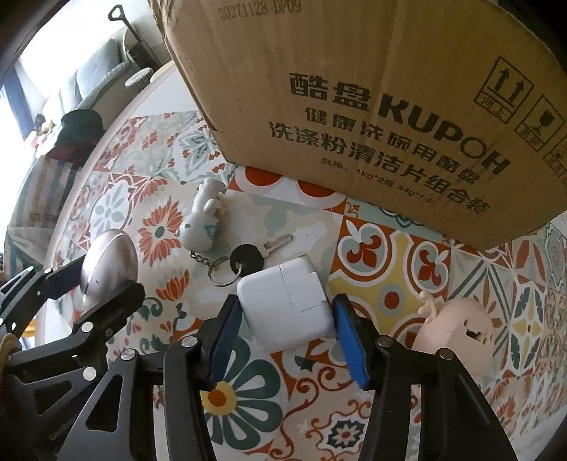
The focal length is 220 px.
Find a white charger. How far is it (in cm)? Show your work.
Pixel: (284, 301)
Edge pixels: (271, 267), (299, 345)
Size in pixels = √((299 − 271)² + (345 − 267)²) = 83 px
True size ≈ 4.3 cm
Depth = focal length × true size / size in pixels = 220 × 4.3 / 83 = 11.4 cm
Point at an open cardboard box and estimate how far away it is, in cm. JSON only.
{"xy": [354, 89], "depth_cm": 6.5}
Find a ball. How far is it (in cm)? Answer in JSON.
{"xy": [110, 259], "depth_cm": 9.9}
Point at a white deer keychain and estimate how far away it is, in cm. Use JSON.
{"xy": [202, 227], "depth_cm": 13.0}
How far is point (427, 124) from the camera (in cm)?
6.4
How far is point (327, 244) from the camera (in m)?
0.143
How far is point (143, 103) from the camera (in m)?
0.239
